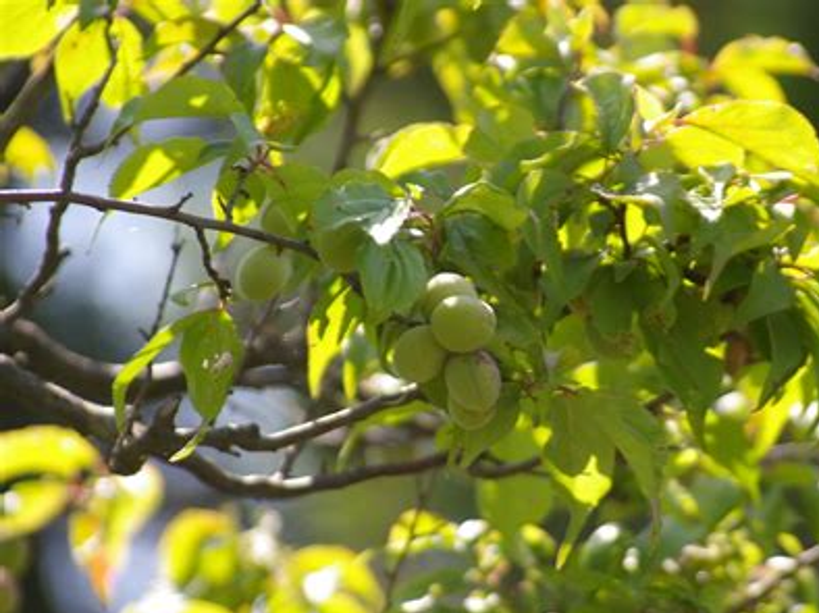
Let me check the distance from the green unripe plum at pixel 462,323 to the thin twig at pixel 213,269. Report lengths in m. About 0.138m.
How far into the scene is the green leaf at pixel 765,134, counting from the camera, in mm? About 1302mm.
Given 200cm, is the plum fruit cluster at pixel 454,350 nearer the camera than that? Yep.
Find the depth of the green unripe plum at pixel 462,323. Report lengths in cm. About 120.5cm.
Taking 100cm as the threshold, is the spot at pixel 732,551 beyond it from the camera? Yep.
